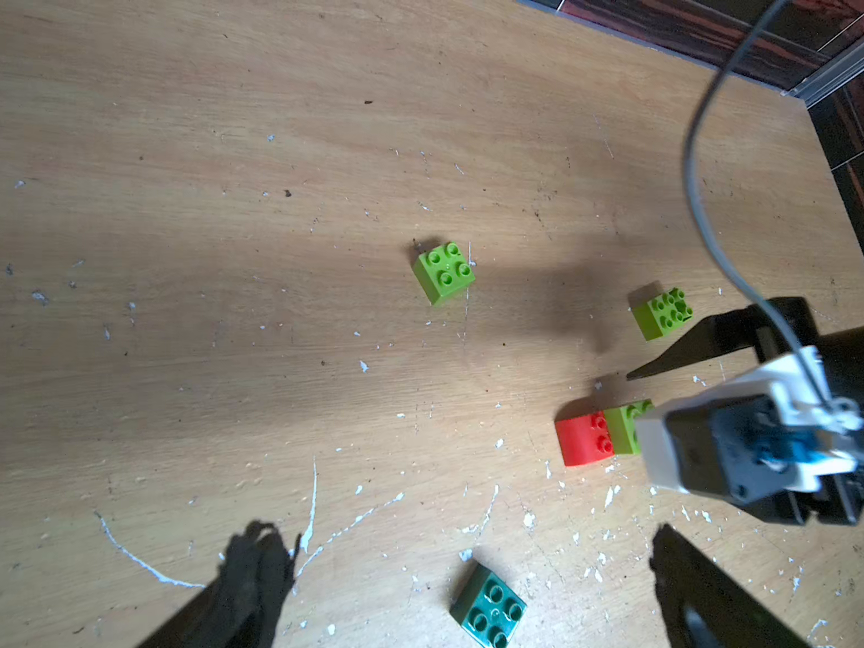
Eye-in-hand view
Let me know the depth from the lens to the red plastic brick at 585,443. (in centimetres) I'd say 27.5 cm.
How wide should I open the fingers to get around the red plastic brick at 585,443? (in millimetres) 36 mm wide.
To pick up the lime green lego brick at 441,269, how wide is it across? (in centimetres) The lime green lego brick at 441,269: about 3.7 cm.
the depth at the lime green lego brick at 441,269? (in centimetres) Roughly 26.5 cm from the viewpoint.
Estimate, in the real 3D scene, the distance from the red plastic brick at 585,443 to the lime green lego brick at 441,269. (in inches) About 6.2 in apart.
